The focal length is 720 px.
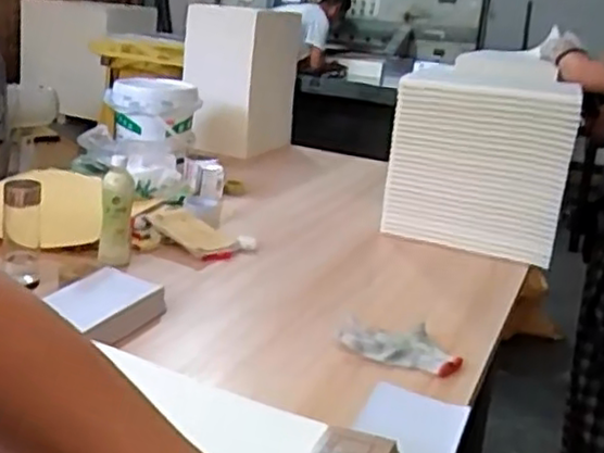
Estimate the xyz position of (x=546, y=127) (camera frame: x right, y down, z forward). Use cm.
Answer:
(50.2, -21.0, 155.8)

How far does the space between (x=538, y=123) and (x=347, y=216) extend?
569 millimetres

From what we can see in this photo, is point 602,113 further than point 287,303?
Yes

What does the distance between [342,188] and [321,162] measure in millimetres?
347

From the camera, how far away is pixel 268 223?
1830 millimetres

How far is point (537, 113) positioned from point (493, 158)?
0.147 meters

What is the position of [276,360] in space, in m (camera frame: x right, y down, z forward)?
(-0.043, 0.206, 1.152)

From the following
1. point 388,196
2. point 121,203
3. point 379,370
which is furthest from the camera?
point 388,196

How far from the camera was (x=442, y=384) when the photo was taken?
1124 mm

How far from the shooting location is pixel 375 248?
1.690 metres

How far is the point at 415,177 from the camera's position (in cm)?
173.1

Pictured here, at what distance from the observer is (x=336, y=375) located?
3.675 ft

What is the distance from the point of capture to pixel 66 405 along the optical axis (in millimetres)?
342

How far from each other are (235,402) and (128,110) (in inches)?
55.88

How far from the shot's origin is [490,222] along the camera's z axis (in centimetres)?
169.1

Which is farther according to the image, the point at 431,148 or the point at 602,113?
the point at 602,113

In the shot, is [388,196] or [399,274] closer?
[399,274]

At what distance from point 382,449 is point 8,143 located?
5.440 ft

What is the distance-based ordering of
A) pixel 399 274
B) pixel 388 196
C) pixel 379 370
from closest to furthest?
pixel 379 370
pixel 399 274
pixel 388 196

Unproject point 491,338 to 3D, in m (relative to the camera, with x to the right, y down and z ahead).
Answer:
(0.321, 0.188, 1.324)

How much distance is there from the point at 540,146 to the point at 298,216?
24.98 inches

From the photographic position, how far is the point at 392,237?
174.5cm

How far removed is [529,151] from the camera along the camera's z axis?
1601mm
